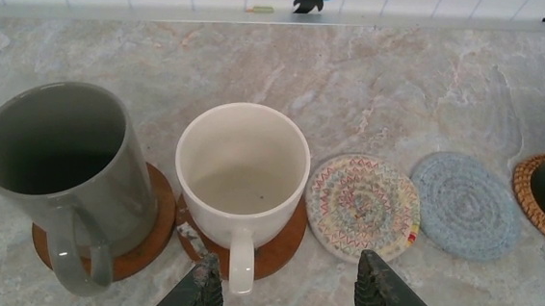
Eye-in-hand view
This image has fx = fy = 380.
Of the patterned coaster at (363, 205) and the white mug at (243, 155), which is closer to the fingertips on the gripper?
Answer: The white mug
With the blue-grey coaster at (470, 212) as the fixed target, is the white mug at (243, 155) moved down or up in the image?
Answer: Down
Quick check: if the gripper pushes 330 mm straight ahead, do the fingertips stop short of the blue-grey coaster at (470, 212)? Answer yes or no.
Answer: No
hey, quick one: which side does the grey mug at (59, 150) need to scoot toward to be centred horizontally in the picture?
Answer: Right
